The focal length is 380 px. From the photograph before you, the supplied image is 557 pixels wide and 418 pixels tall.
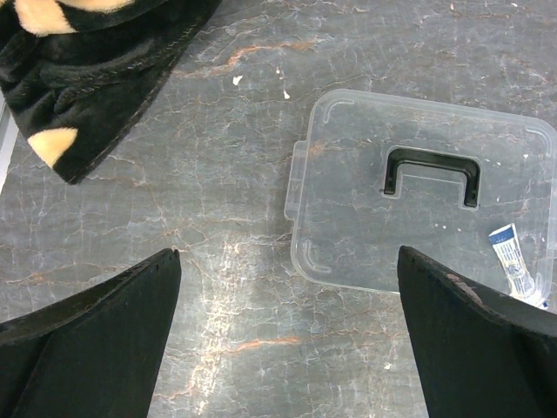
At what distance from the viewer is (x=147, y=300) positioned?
116mm

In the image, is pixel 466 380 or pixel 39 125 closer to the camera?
pixel 466 380

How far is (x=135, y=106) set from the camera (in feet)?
1.126

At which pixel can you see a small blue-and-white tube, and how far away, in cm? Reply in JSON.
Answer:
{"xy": [513, 262], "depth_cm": 31.6}

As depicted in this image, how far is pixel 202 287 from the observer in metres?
0.332

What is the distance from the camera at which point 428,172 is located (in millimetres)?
309

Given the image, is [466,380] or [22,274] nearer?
[466,380]

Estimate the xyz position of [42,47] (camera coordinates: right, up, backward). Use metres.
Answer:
(-0.191, 0.131, -0.310)

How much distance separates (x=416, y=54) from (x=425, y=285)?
294 mm

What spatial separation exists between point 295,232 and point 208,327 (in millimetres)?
112

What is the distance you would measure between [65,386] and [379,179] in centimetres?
29.8

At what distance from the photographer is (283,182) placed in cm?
33.8

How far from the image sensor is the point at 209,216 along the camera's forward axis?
0.337 m

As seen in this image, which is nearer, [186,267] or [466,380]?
[466,380]

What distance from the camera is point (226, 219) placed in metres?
0.336

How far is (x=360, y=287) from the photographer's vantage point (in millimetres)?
328

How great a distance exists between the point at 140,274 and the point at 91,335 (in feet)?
0.100

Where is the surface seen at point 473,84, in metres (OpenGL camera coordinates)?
(0.180, 0.115, -0.340)
